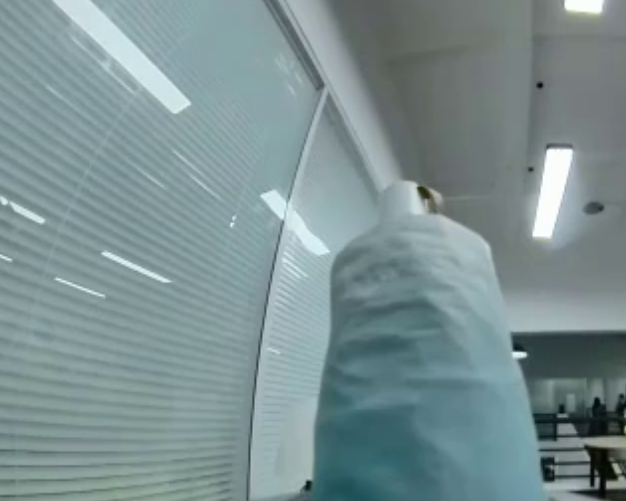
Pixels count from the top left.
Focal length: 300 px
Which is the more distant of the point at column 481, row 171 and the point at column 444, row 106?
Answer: The point at column 481, row 171.
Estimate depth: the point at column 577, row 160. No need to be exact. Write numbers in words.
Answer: Two hundred fifty-four centimetres.
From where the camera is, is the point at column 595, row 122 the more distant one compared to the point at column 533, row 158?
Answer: No.
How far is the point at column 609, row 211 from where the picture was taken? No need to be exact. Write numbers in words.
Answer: Two hundred eighty-one centimetres.
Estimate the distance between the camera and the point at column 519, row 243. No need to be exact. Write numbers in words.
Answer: Three hundred sixty centimetres.
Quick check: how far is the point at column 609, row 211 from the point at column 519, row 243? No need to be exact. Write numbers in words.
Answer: One hundred thirty-two centimetres.
